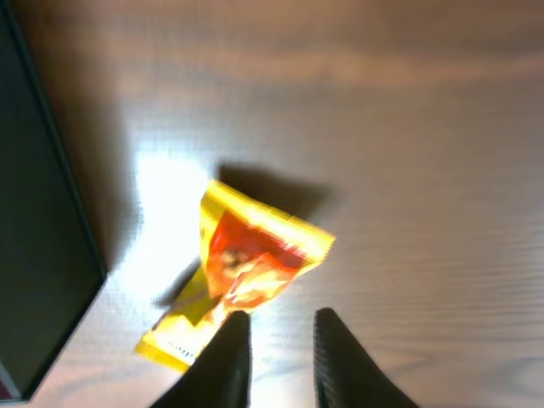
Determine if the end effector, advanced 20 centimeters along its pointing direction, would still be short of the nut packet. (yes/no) No
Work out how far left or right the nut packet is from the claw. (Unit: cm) 0.7 centimeters left
